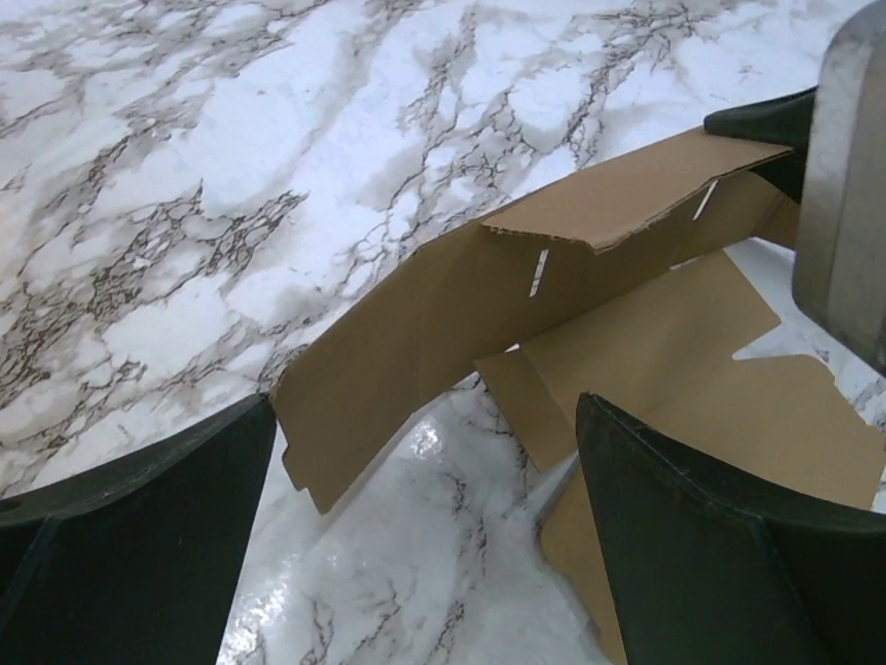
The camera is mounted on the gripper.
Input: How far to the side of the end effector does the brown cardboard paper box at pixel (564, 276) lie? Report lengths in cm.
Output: right: 6.0
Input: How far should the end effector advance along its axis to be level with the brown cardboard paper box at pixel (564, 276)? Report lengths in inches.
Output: 3.9
